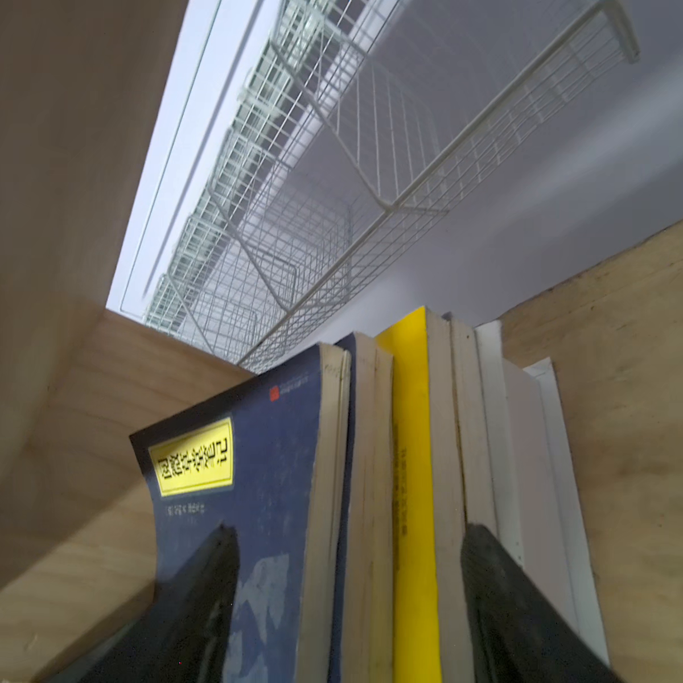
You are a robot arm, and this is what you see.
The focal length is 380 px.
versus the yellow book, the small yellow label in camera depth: farther
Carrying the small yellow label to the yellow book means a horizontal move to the right in the frame.
